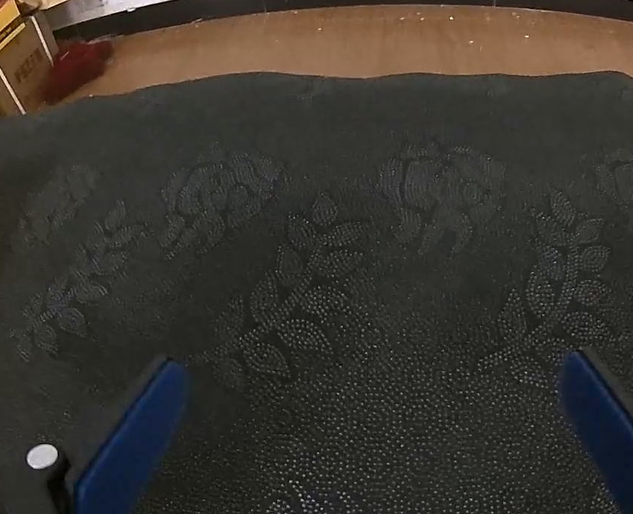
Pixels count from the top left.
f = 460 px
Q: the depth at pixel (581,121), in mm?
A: 328 mm
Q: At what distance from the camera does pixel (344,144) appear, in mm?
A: 343 mm
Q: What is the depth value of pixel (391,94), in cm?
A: 37.3 cm
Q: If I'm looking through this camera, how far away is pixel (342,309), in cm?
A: 26.4 cm
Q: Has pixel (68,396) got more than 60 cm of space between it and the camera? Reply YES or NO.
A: NO
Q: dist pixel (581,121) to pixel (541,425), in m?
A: 0.261 m
